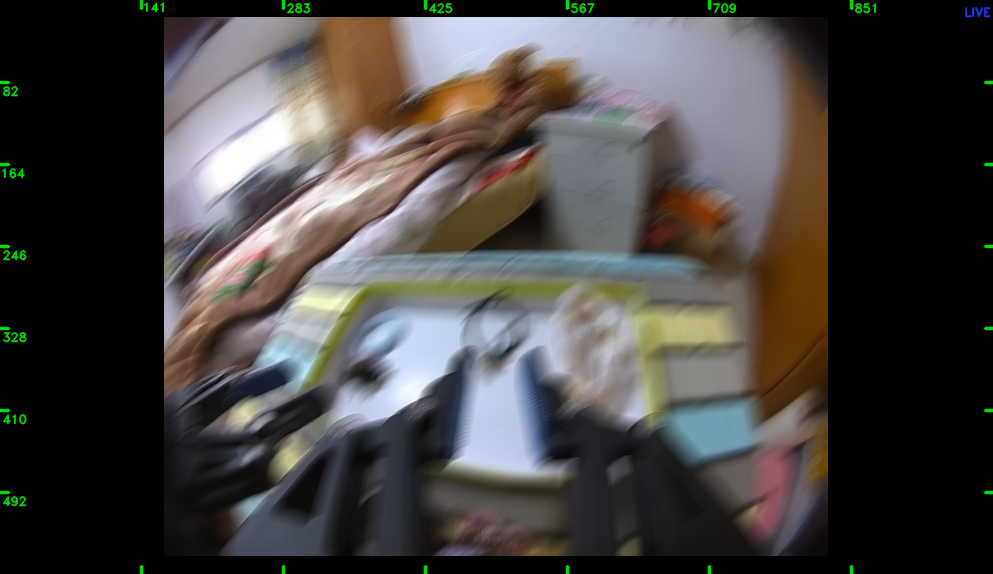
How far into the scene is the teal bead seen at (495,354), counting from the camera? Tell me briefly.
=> The teal bead seen at (495,354) sits about 20.0 cm away.
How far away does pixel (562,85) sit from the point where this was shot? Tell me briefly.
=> Looks like 85.4 cm.
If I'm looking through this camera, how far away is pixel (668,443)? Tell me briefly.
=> Somewhere near 5.4 cm.
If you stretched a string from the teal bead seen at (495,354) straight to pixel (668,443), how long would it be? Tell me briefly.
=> About 15.5 cm.
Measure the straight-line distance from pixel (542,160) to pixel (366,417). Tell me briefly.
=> That's roughly 94.4 cm.
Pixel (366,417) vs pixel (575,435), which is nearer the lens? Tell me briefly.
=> Pixel (575,435), it seems.
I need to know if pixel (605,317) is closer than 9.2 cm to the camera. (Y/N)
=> N
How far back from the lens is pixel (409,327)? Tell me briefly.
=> 24.7 cm.
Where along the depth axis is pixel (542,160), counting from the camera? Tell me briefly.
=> Looks like 84.3 cm.
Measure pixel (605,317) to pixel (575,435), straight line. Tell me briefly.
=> My estimate is 12.8 cm.
